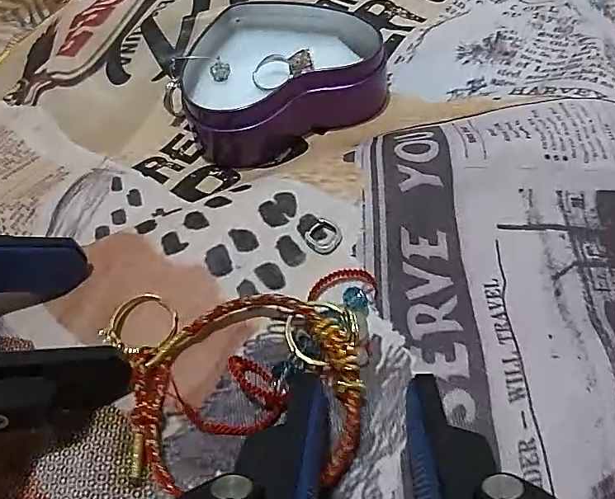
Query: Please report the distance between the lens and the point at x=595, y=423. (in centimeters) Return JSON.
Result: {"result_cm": 11.5}
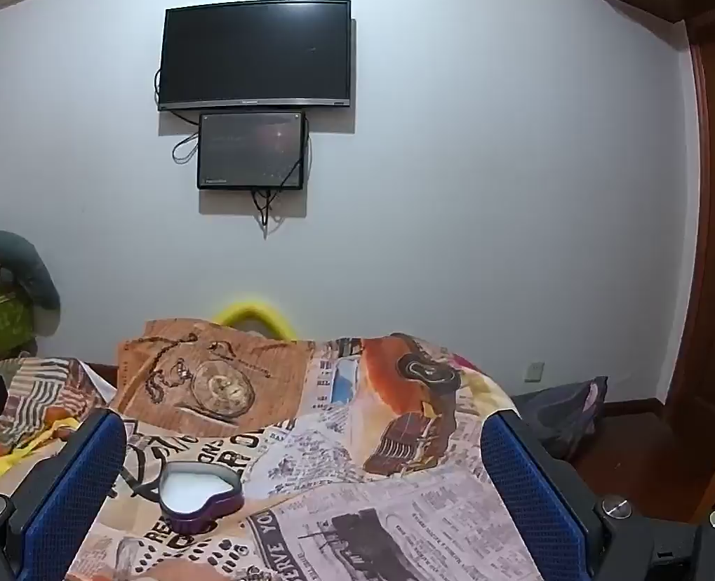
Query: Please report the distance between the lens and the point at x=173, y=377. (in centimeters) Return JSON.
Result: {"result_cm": 76.6}
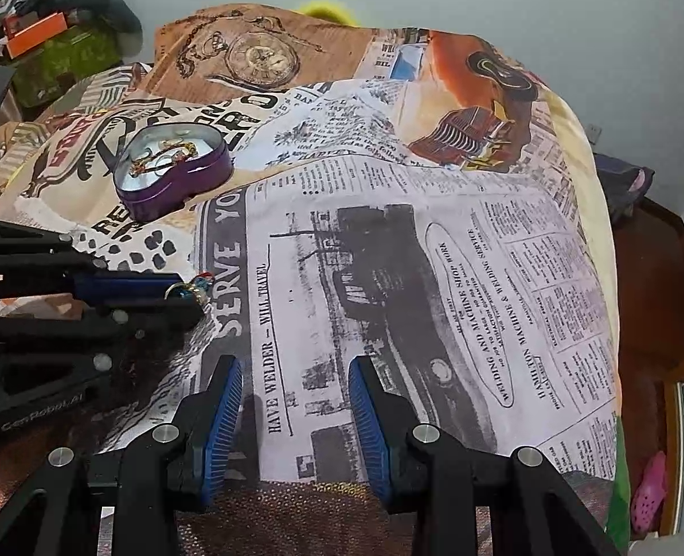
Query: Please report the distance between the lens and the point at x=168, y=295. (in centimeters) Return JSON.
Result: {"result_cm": 16.0}
